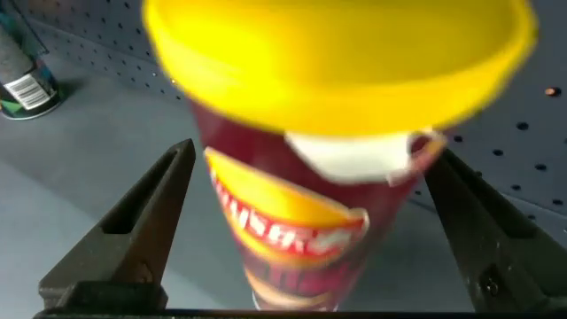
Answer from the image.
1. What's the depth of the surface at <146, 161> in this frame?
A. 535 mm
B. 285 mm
B.
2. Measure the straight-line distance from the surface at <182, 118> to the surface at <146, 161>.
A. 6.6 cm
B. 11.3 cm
A.
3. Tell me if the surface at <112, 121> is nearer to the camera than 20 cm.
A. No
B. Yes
A.
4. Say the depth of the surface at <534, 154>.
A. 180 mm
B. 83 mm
A.
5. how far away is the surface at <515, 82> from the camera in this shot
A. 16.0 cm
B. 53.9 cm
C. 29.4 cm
A.
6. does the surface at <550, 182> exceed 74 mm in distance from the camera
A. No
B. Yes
B.
